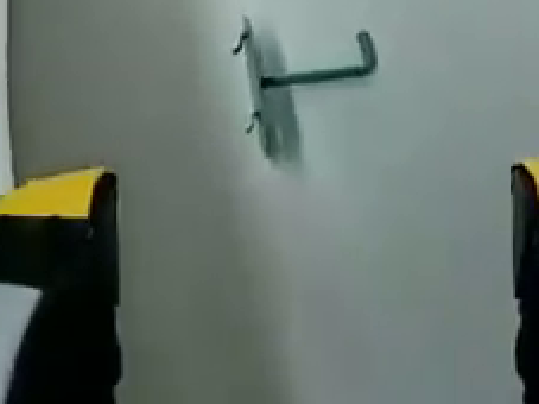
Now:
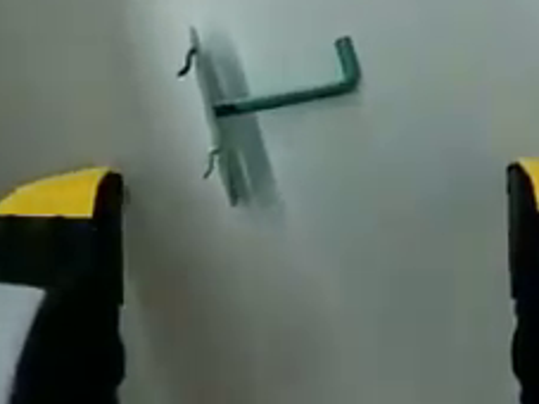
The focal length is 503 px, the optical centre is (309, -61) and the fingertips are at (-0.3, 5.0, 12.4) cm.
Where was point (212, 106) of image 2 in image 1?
[258, 78]
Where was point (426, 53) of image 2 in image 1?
[435, 46]
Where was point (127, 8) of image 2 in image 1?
[189, 2]
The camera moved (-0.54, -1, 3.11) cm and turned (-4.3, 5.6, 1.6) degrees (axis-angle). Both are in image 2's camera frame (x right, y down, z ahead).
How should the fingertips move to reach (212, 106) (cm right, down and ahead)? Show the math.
In image 1: (258, 78)
Lens distortion: small
Corrected for the turn = (258, 78) rotated by (4.3, -5.6, -1.6) degrees = (212, 42)
Parallax in y = 42 - 106 = -64 px
Pixels from centre = 42 - (-61) = 103 px
Depth = (focal length * move down - pixels from centre * move ahead) / parallax = (503 * (-1) - 103 * 3.11) / (-64) = (-503 - 320.33) / (-64) = -823.33 / (-64) = 12.9 cm
Right of the camera ~ -2.6 cm
Down from the camera ~ 4.5 cm
From the fingertips = (right, down, depth) - fingertips = (-2.6, 4.5, 12.9) - (-0.3, 5.0, 12.4) = (-2.3, -0.5, 0.5) cm
Would the fingertips close on that exact spot? maybe
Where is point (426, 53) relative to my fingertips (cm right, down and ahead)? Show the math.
In image 1: (435, 46)
Lens distortion: small
Corrected for the turn = (435, 46) rotated by (4.3, -5.6, -1.6) degrees = (385, 3)
Parallax in y = 3 - 53 = -50 px
Pixels from centre = 3 - (-61) = 64 px
Depth = (focal length * move down - pixels from centre * move ahead) / parallax = (503 * (-1) - 64 * 3.11) / (-50) = (-503 - 199.04) / (-50) = -702.04 / (-50) = 14.0 cm
Right of the camera ~ 3.4 cm
Down from the camera ~ 3.3 cm
From the fingertips = (right, down, depth) - fingertips = (3.4, 3.3, 14.0) - (-0.3, 5.0, 12.4) = (3.7, -1.7, 1.6) cm
Would the fingertips close on that exact spot? no
